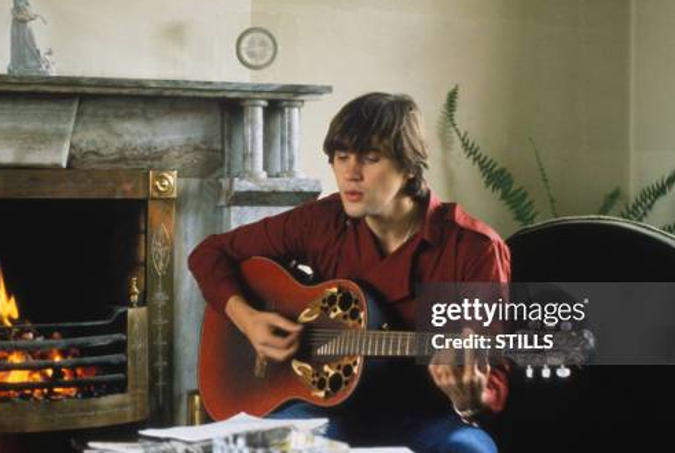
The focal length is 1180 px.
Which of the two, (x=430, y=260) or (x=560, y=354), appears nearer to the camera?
(x=560, y=354)

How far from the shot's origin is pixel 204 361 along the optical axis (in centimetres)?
280

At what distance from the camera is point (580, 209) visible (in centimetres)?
439

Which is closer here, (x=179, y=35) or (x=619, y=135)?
(x=179, y=35)

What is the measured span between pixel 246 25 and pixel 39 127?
0.79 metres

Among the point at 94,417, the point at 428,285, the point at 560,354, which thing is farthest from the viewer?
the point at 94,417

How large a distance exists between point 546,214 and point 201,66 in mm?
1453

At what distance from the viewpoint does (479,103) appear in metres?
4.20

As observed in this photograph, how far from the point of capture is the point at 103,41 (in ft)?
11.5

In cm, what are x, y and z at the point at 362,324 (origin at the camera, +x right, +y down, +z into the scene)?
(5, 19, 232)

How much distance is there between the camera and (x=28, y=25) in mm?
3324

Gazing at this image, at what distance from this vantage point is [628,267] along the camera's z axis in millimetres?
2643

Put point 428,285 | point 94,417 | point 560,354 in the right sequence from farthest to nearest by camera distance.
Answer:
point 94,417 > point 428,285 > point 560,354

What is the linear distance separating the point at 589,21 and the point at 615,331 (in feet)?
6.60

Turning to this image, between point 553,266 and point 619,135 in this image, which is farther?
point 619,135

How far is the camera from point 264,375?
8.40 feet

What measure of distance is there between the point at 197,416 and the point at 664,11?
2252 millimetres

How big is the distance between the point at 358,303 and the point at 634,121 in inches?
93.4

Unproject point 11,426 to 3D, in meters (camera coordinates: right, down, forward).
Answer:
(-0.87, 0.53, 3.16)

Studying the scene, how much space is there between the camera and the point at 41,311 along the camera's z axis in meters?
3.54

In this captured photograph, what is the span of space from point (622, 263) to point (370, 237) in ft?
1.96

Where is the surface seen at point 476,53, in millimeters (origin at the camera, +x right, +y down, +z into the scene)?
(493, -615, 4185)

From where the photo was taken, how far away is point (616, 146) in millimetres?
4401
